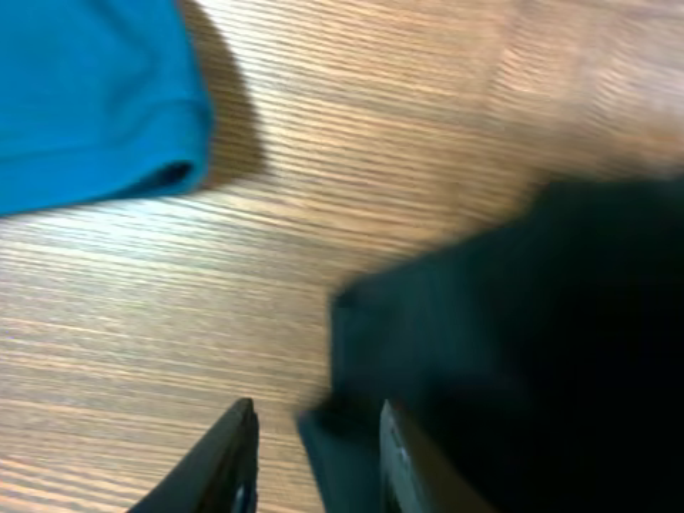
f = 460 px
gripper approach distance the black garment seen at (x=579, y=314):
0.084 m
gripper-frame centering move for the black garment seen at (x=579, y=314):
Right by 0.103 m and down by 0.029 m
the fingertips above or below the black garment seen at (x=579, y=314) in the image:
Below
